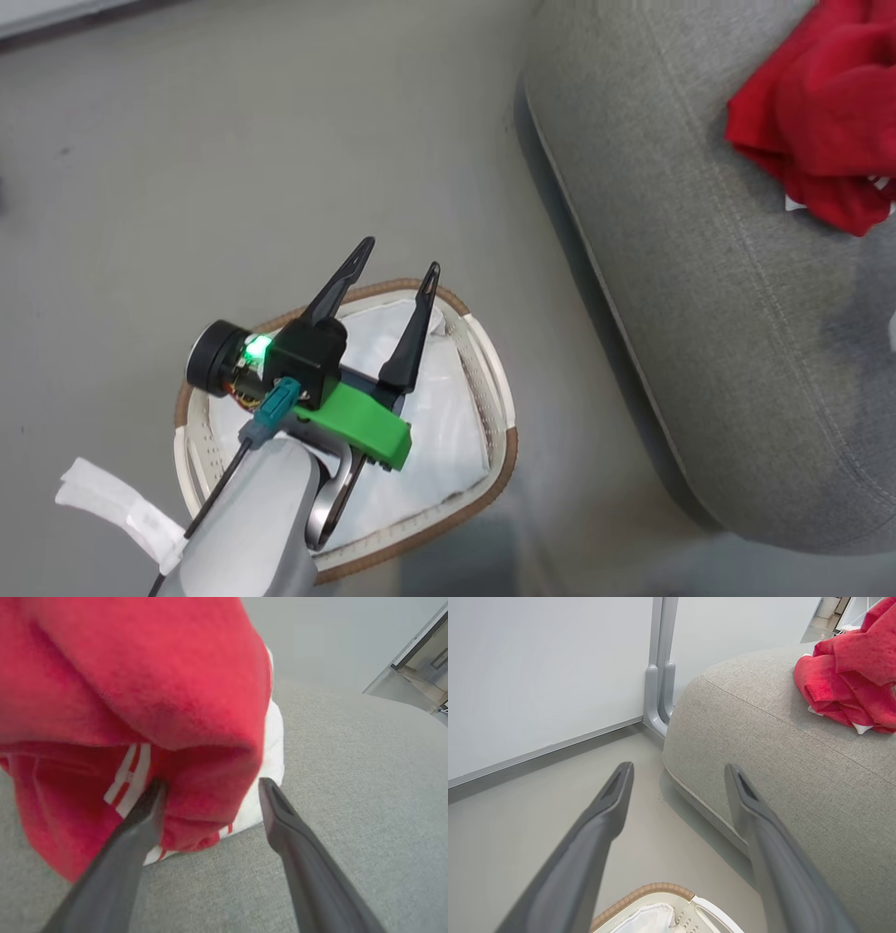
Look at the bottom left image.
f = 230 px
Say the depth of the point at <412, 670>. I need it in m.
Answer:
The point at <412, 670> sits about 3.205 m away.
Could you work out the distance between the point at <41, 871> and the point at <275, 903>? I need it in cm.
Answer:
My estimate is 14.3 cm.
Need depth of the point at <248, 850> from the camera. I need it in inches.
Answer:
The camera is 6.2 in from the point at <248, 850>.
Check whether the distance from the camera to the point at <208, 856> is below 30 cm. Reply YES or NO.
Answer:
YES
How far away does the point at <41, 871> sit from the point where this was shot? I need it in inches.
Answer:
About 4.8 in from the camera.
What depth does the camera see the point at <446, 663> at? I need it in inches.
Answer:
Close to 115.2 in.
